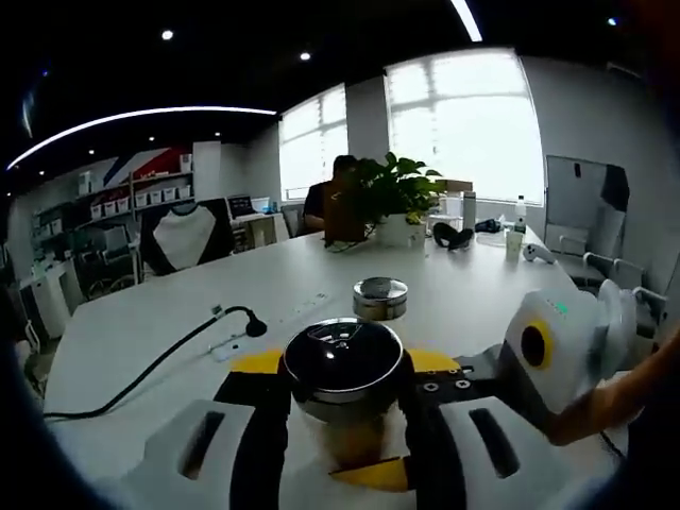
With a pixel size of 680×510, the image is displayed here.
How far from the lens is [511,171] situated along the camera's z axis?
167.0 centimetres

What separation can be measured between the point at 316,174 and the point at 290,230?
1.97m

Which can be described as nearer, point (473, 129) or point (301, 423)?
point (301, 423)

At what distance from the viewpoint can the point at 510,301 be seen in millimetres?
376

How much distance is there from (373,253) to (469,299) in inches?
16.59

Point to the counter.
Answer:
[138,329]

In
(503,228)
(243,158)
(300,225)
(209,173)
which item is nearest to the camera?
(503,228)

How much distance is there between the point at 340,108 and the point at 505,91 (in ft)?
7.40

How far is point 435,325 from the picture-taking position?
34.3cm

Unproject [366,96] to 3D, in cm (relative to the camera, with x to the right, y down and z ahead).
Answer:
(24.0, -206.5, 239.9)

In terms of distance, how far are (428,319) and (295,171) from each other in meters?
3.85

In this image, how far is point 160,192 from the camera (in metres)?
3.10

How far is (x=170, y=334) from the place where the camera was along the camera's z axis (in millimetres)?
311

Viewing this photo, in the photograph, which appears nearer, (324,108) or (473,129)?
(473,129)

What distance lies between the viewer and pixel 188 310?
406 mm

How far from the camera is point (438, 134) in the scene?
80.99 inches

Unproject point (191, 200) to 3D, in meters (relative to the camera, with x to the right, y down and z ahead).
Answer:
(-3.187, -1.100, 3.681)

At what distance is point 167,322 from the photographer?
34.6 centimetres
